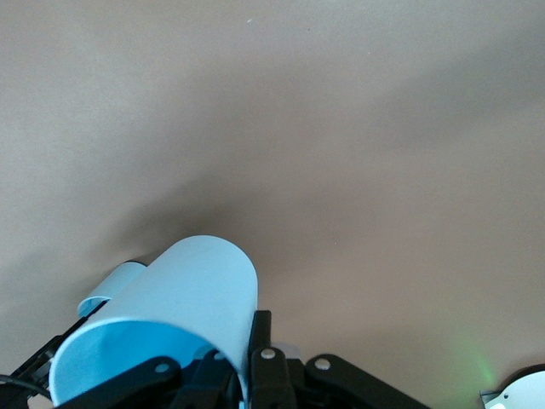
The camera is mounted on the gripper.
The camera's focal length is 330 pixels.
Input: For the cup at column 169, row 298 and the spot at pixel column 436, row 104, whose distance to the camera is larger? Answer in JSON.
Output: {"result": "spot at pixel column 436, row 104"}
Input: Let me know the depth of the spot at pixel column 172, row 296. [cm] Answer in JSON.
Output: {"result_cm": 11.7}
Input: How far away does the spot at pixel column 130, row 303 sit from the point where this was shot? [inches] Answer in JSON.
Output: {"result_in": 4.5}
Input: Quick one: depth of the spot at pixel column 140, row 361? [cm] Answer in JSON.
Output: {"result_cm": 16.1}
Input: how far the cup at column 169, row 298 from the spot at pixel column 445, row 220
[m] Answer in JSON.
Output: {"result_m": 0.382}
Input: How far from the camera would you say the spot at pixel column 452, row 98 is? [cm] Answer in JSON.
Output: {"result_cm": 33.8}
